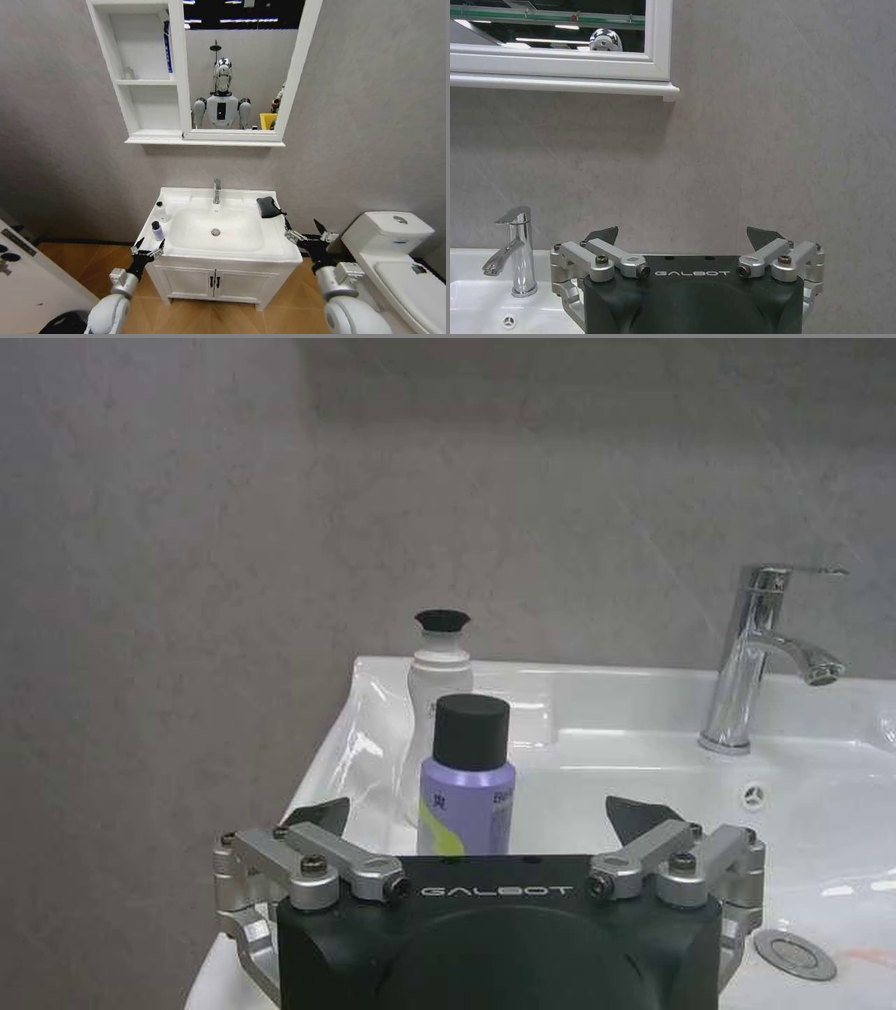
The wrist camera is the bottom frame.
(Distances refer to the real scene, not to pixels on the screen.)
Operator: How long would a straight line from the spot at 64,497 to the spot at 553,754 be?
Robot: About 56.0 centimeters.
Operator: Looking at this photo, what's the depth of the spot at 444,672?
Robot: Estimated at 34.6 centimeters.
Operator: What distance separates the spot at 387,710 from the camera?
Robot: Approximately 56.4 centimeters.
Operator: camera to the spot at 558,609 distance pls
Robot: The camera is 60.0 centimeters from the spot at 558,609.
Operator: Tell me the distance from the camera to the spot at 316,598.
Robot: It's about 58.8 centimeters away.
